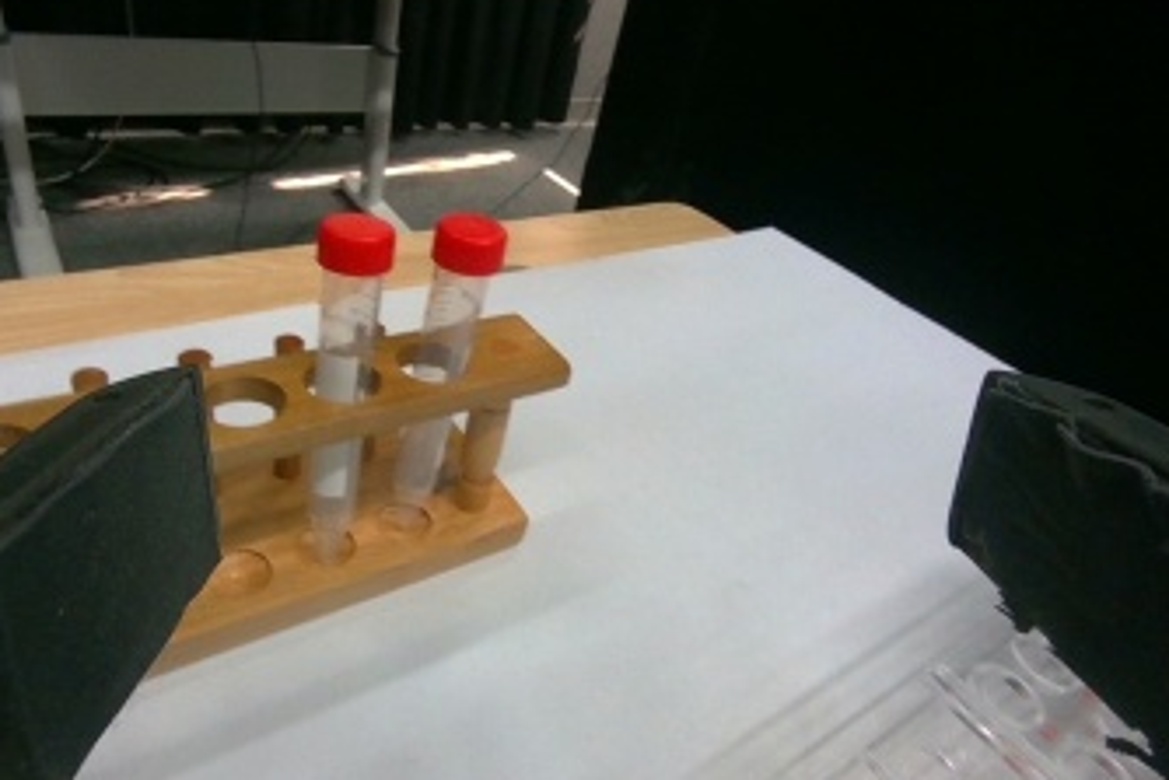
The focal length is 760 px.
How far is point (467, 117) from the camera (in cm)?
245.5
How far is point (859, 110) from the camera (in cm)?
117.3
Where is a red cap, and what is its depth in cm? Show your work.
Pixel: (467, 232)
Edge pixels: (435, 244), (505, 244)
Span in the image = 505 − 435 = 70 px
Actual span ≈ 2.0 cm
Distance from the camera = focal length × actual span / span in the image = 760 × 2.0 / 70 = 21.7 cm
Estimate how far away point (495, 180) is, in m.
2.237
